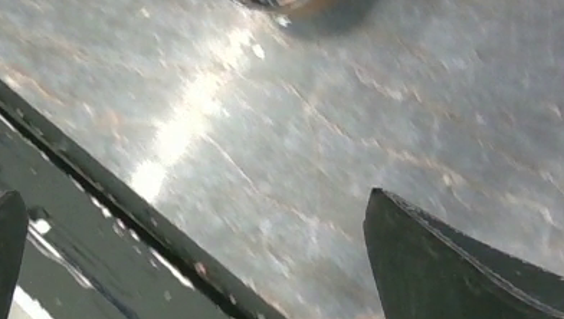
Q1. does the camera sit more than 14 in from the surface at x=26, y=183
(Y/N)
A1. Y

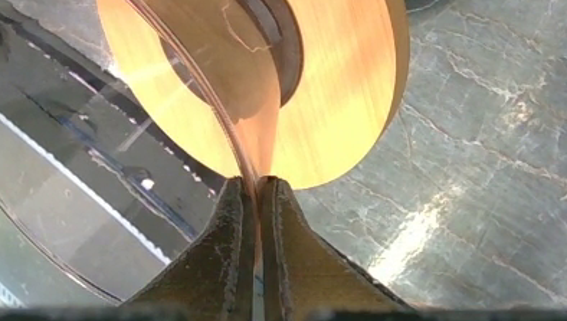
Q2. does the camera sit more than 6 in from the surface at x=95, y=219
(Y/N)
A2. Y

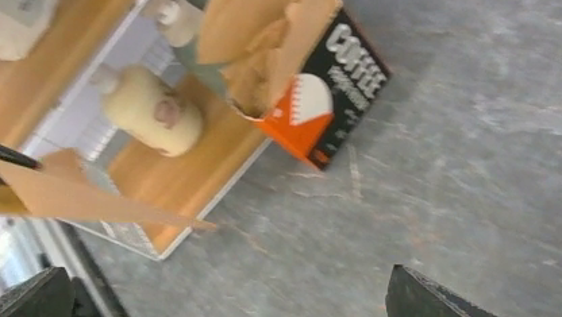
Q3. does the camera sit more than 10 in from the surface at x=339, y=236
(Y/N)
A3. Y

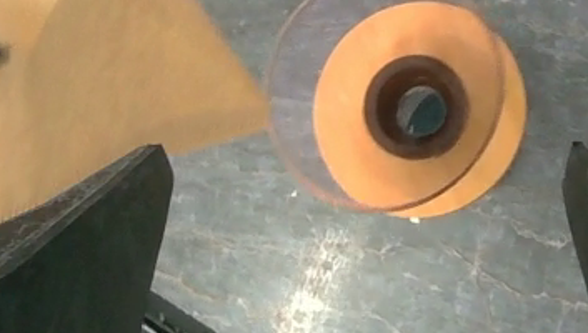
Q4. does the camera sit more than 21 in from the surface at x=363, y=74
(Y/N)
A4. N

